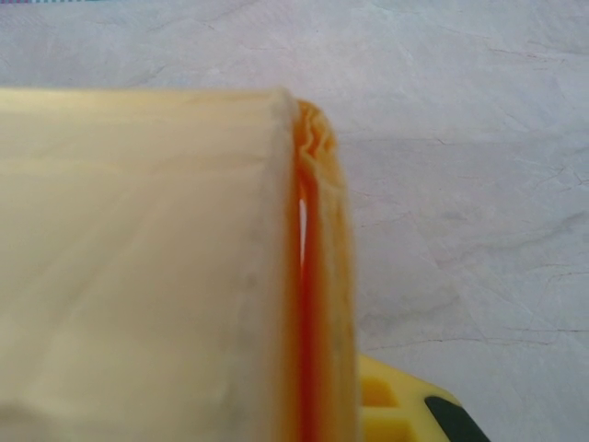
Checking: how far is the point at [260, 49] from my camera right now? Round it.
33 centimeters
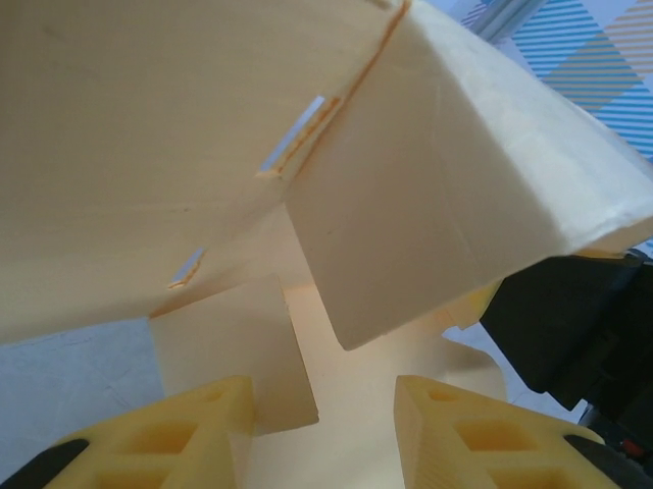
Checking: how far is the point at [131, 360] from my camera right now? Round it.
19 centimeters
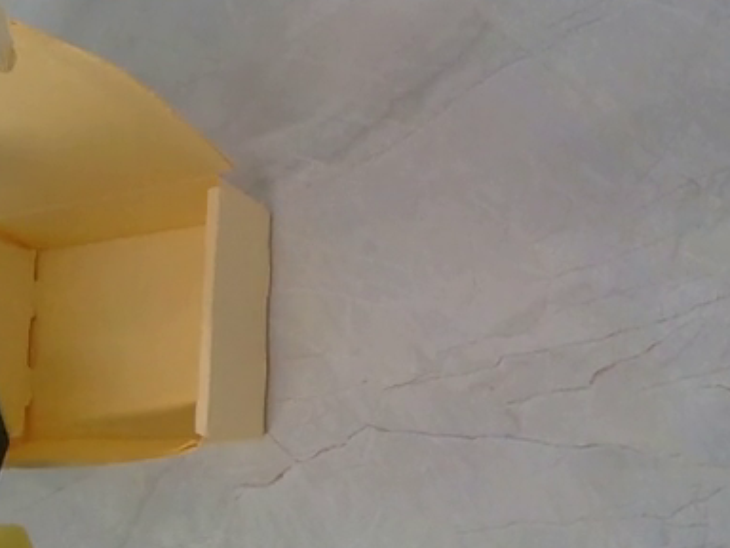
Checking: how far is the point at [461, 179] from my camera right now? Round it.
30 centimeters
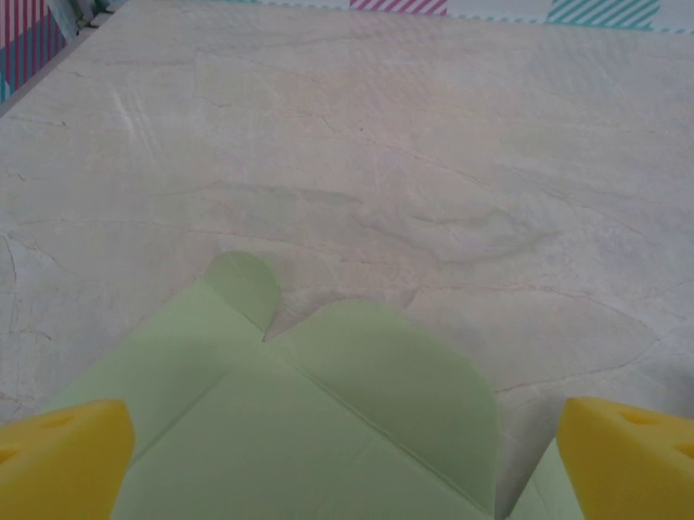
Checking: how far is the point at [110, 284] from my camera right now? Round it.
18 centimeters
